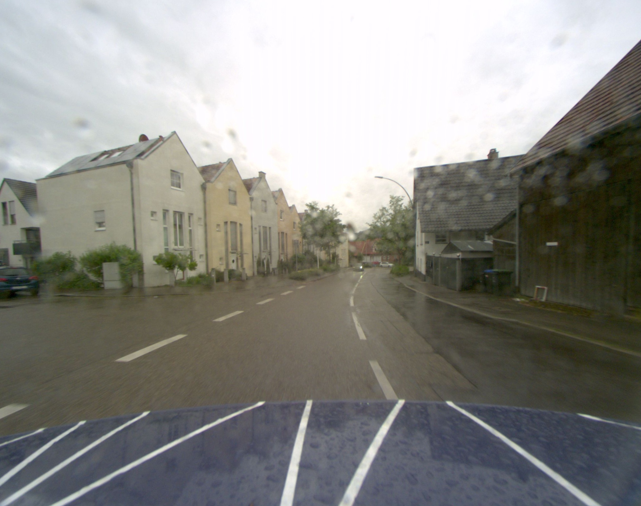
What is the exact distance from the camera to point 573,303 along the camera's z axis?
28.4 ft

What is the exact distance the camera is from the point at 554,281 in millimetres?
9474

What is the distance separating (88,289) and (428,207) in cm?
2241

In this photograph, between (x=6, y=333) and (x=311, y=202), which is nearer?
(x=6, y=333)

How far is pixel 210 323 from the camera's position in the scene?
7554mm

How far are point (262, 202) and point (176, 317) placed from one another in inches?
806

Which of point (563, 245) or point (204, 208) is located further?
point (204, 208)

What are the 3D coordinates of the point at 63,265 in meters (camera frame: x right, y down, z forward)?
(-15.49, 0.75, 15.72)

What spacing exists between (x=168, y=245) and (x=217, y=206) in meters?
5.05

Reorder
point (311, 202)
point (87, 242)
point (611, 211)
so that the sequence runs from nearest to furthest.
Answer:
point (611, 211), point (87, 242), point (311, 202)

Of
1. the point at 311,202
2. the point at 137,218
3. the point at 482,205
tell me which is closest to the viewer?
the point at 137,218

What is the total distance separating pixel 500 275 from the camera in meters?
11.5

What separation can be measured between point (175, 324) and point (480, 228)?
18158 millimetres

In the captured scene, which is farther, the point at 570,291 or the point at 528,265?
the point at 528,265

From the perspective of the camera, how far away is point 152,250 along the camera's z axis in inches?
636

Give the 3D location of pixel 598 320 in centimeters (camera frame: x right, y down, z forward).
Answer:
(734, 179, 746)

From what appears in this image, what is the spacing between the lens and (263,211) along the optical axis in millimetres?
27765

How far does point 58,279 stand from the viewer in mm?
15580

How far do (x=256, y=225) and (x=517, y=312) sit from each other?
71.8 feet

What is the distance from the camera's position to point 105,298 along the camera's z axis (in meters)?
11.9

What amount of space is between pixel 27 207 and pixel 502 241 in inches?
1500

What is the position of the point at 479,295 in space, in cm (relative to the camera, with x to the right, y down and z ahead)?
(730, 200, 1284)

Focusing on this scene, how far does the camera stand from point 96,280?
1452 centimetres
